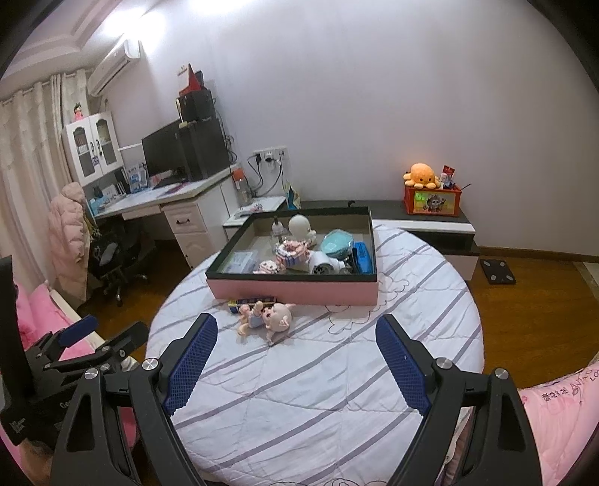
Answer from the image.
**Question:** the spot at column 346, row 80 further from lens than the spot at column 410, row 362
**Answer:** yes

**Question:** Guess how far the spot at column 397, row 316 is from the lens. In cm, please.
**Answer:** 29.9

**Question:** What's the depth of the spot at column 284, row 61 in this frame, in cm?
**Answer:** 102.7

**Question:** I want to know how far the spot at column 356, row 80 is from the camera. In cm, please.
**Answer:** 100.5

